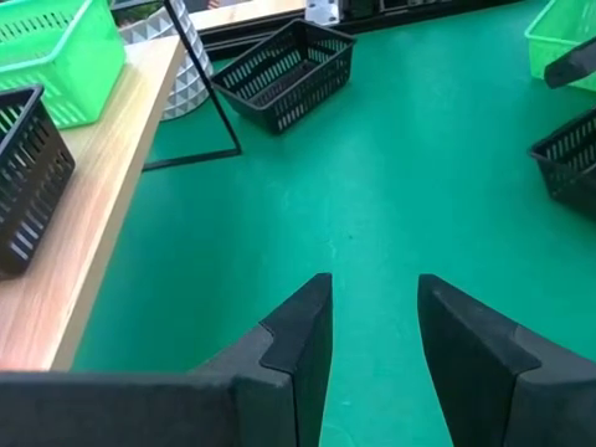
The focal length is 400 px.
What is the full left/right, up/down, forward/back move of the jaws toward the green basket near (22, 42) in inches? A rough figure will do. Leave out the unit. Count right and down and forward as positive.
(-11, -3, +11)
